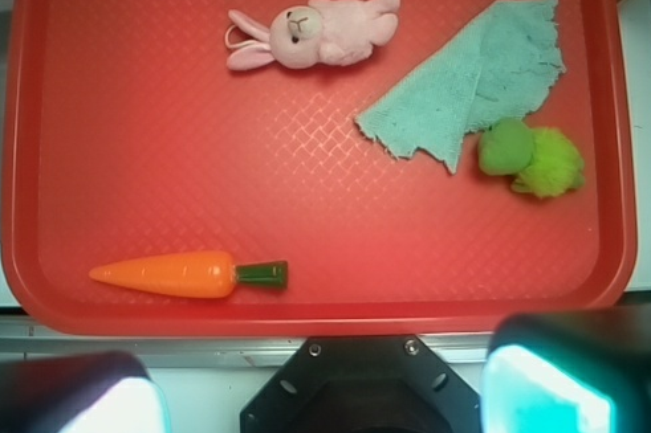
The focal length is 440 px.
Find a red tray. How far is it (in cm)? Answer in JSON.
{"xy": [326, 315], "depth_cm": 27.5}
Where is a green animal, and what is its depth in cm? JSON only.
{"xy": [531, 159], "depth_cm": 26.1}
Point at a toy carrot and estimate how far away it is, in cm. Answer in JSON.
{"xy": [187, 276], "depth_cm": 26.3}
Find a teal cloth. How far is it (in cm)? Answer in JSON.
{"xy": [479, 80], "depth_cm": 29.1}
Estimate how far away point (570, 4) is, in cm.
30.0
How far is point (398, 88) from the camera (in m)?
0.283
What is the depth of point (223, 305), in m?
0.279
